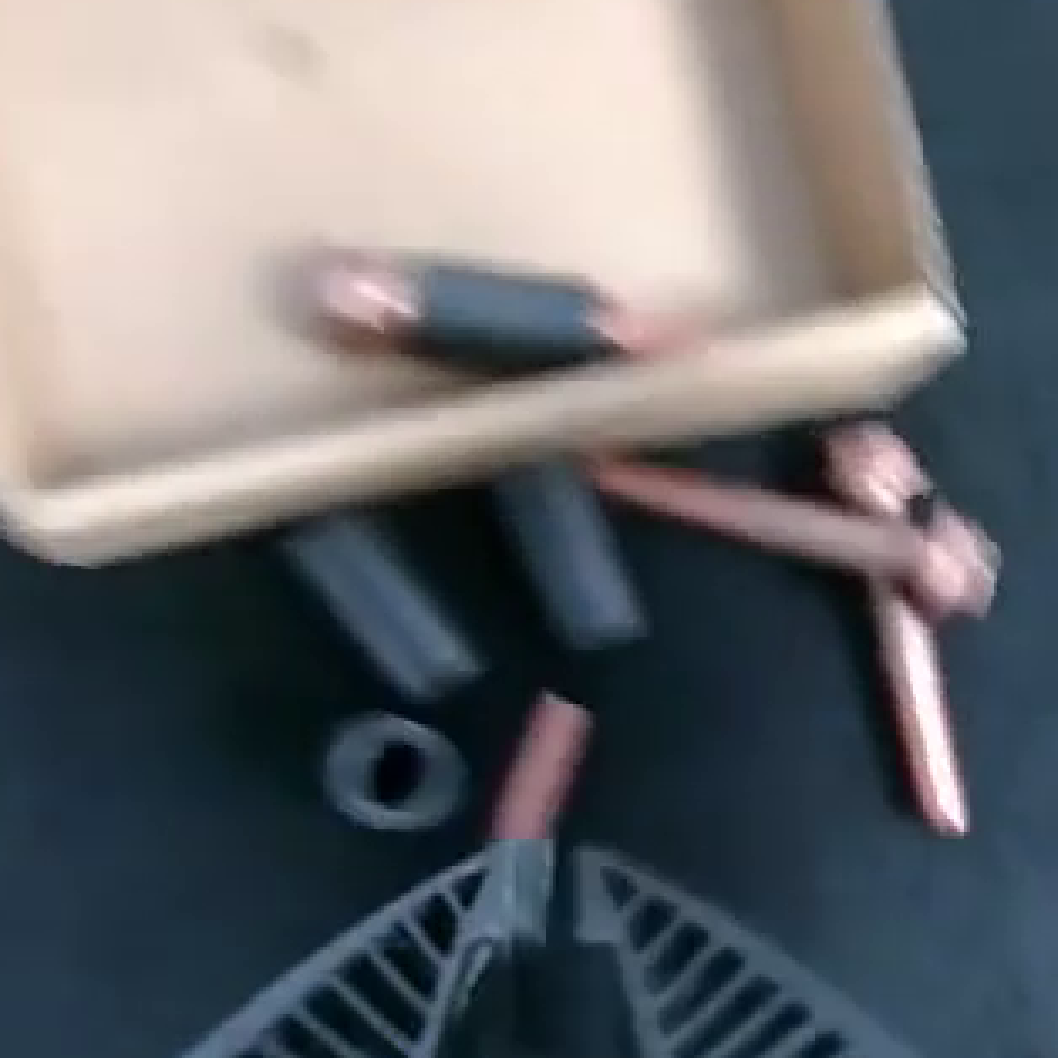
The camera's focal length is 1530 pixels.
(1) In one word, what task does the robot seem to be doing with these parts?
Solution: Assembly
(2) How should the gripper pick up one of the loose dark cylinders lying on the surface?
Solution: Close the fingers gently across its sides, so that it doesn't roll away.
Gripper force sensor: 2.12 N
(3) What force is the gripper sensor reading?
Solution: 2.12 N
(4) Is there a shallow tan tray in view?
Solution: Yes, there is a shallow tan tray at the top of the photo.
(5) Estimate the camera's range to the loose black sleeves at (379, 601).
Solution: 10 inches.
